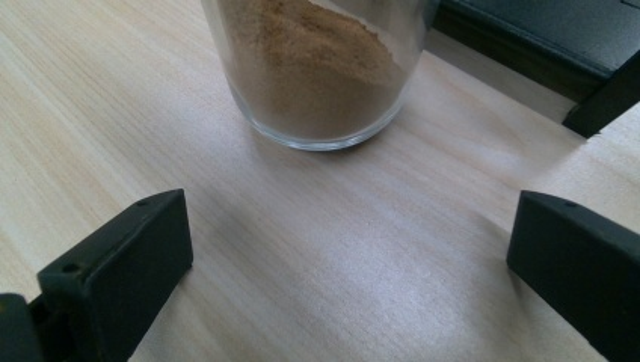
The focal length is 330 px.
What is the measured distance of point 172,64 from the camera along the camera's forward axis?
0.577 ft

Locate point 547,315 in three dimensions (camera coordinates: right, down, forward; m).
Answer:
(0.080, 0.047, 0.114)

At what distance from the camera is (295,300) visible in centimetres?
12.0

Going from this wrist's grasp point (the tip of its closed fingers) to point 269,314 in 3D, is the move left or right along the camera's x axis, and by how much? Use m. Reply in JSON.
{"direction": "left", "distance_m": 0.027}

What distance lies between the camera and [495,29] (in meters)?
0.165

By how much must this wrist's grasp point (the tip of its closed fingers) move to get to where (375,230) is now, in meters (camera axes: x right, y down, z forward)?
(0.014, 0.014, 0.022)

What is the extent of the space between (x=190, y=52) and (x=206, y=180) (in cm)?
8.3

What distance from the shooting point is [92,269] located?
59 mm

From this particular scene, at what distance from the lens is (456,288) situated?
12.4 centimetres

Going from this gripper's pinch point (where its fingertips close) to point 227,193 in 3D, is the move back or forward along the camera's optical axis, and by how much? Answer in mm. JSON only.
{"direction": "forward", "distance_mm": 28}

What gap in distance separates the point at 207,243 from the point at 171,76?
0.316 feet

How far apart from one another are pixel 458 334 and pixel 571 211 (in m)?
0.061

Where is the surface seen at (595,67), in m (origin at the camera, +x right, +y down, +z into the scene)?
(0.125, -0.051, 0.147)

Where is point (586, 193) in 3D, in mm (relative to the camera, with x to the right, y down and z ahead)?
(119, 6, 145)

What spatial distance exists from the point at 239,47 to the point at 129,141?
8.1 centimetres

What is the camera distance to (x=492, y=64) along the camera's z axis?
18.1 cm

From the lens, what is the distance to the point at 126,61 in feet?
0.578

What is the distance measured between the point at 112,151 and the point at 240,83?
0.240 ft

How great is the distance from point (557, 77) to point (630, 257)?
5.07 inches

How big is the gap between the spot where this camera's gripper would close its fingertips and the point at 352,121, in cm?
3.7

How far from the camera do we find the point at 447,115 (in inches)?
6.47

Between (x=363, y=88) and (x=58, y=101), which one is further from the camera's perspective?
(x=58, y=101)

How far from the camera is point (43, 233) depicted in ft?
0.424
